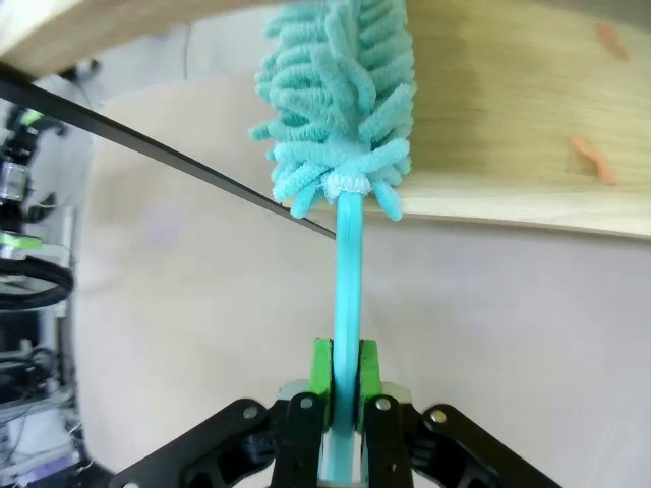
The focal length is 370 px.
farther item, the fluffy duster located at (342, 92) vs the spot at (554, 264) ... the spot at (554, 264)
the spot at (346, 26)-to-spot at (547, 255) depth gap ... 6.6 inches
sensor-to-spot at (388, 134) distance ... 5.2 inches
the spot at (368, 388) z-depth ... 4.7 inches
